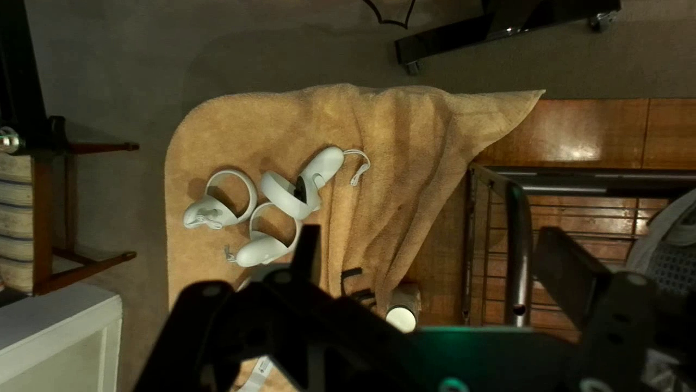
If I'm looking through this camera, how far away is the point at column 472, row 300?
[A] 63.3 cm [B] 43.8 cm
A
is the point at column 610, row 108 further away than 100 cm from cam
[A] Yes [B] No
B
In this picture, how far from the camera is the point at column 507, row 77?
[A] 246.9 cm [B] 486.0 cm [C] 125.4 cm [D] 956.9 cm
C
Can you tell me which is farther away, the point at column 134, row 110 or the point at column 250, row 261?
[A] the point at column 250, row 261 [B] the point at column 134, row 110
B
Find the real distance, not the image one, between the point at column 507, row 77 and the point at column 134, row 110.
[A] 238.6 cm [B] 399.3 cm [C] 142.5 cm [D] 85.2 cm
C
